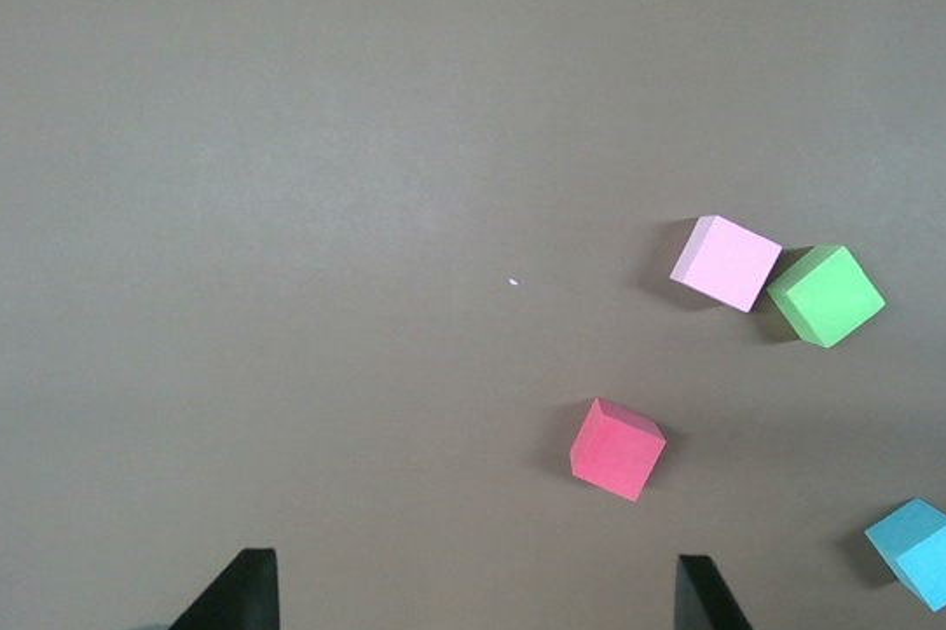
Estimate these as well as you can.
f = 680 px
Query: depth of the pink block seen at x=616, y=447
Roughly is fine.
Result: 57 centimeters
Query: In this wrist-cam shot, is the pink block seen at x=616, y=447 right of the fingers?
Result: Yep
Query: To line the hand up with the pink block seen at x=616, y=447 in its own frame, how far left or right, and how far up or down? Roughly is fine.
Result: Right 9 centimeters, down 7 centimeters
